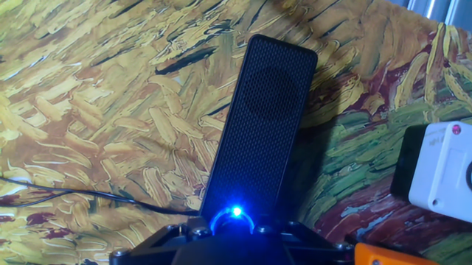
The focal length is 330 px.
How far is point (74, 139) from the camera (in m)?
0.317
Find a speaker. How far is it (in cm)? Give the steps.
Pixel: (279, 63)
Edge pixels: (237, 207), (285, 43)
Size in pixels = sqrt((285 - 237)**2 + (207 - 43)**2) = 171 px
Physical size ~ 13.6 cm
Distance from the camera = focal length * physical size / size in pixels = 330 * 13.6 / 171 = 26.2 cm
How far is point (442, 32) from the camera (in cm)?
32.0
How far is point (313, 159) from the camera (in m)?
0.316
